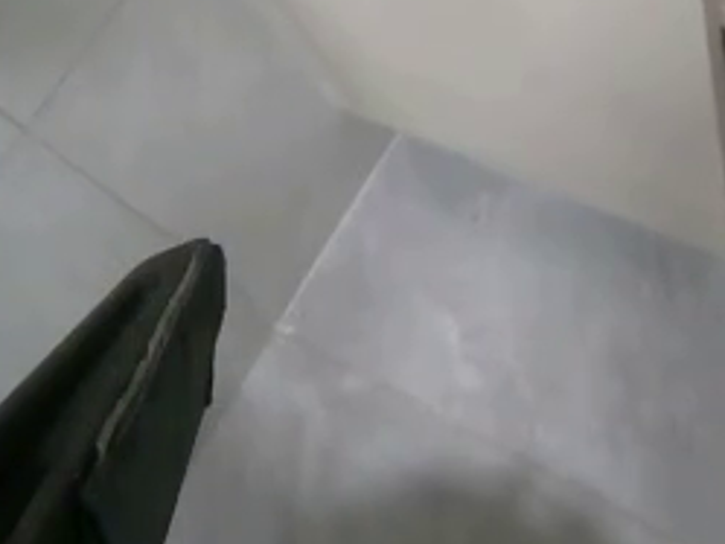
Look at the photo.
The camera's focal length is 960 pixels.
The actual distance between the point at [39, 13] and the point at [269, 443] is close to 53.0 centimeters.
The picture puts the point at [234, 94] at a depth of 84.8 centimeters.
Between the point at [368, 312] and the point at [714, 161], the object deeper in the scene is the point at [368, 312].
